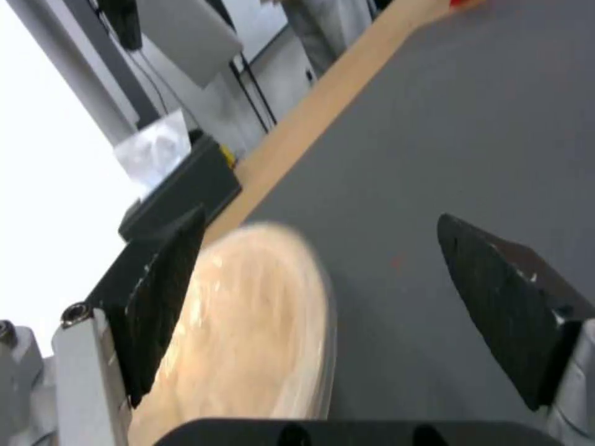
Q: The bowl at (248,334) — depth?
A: 22.1 centimetres.
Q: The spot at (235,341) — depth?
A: 22.7 centimetres.
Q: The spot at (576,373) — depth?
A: 7.0 centimetres.
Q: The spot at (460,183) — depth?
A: 22.9 centimetres.
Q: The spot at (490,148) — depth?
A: 23.3 centimetres.
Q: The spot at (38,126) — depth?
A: 55.6 centimetres.
